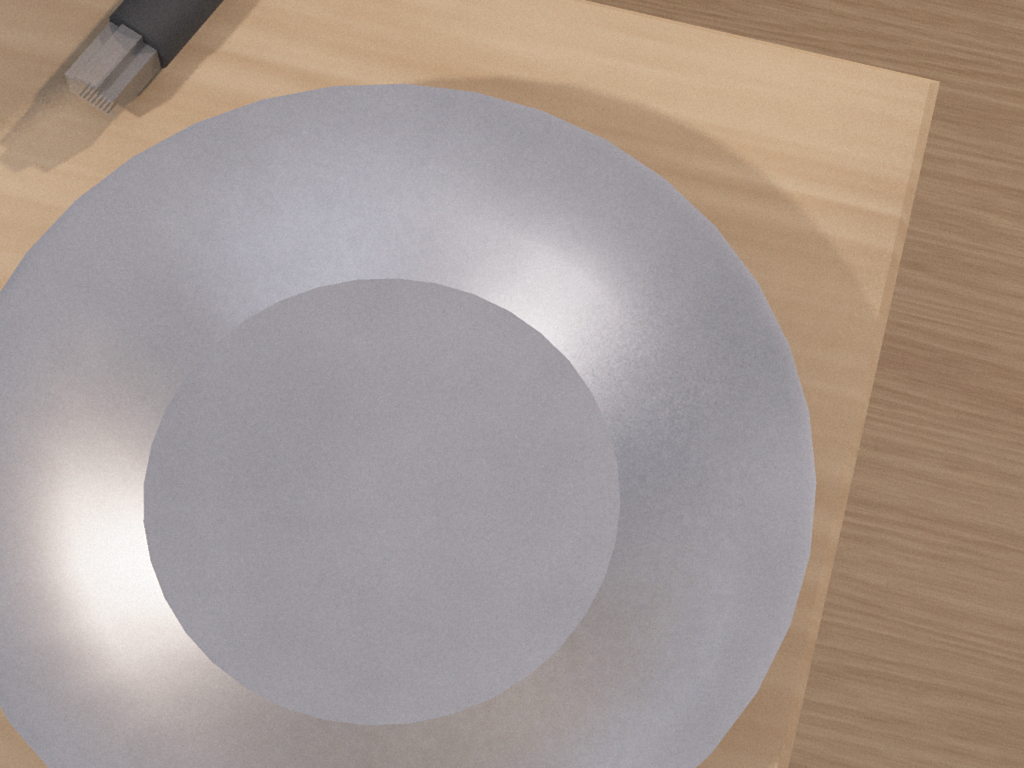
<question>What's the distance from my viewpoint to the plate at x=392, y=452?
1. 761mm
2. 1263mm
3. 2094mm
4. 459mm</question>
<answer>4.</answer>
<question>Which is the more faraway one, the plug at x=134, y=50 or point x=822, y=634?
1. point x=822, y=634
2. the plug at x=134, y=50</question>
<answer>1.</answer>
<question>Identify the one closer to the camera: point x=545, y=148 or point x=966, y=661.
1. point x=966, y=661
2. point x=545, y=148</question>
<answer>2.</answer>
